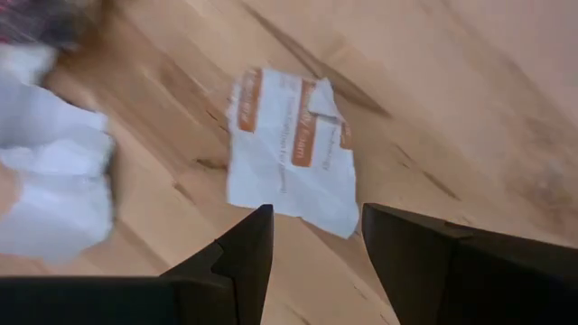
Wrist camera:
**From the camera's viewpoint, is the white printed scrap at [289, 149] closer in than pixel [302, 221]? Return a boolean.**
true

